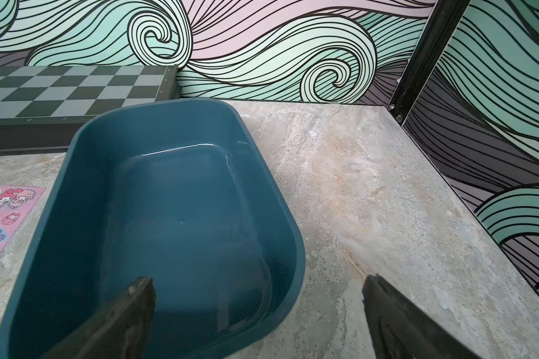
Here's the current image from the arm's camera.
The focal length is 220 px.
1. From the wrist camera, does the storage box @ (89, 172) show up left or right of the gripper?
[a] left [b] right
a
2. What's the along-axis gap between the gripper tips and the storage box?
[a] 13.5 centimetres [b] 25.0 centimetres [c] 7.3 centimetres [d] 46.4 centimetres
a
